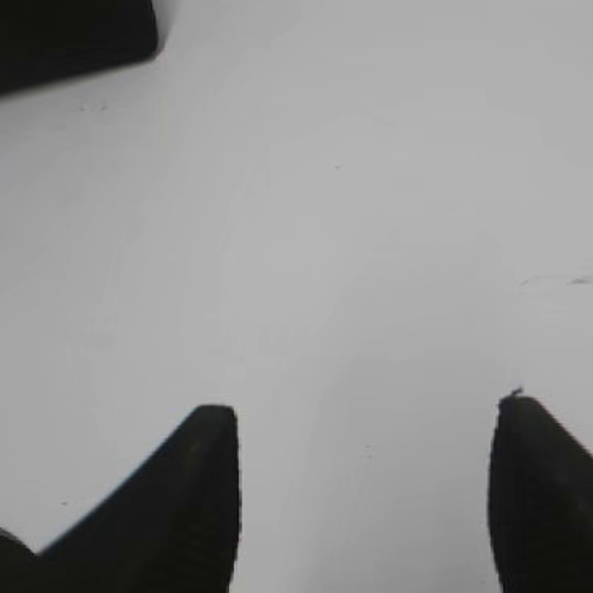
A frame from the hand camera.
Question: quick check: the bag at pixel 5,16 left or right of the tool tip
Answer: left

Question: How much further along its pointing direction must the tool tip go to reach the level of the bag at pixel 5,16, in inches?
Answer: 13.4 inches

